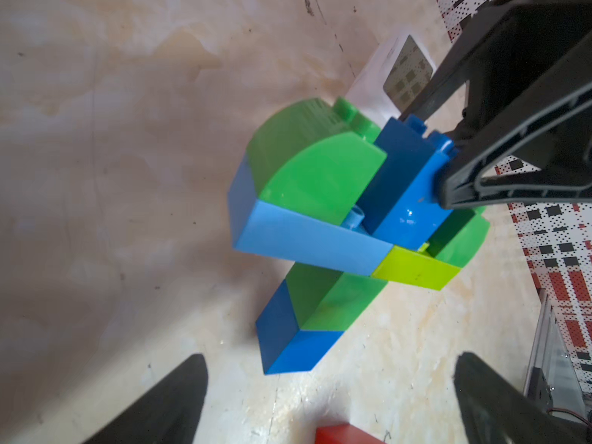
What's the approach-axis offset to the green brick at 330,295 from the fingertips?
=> 2.6 cm.
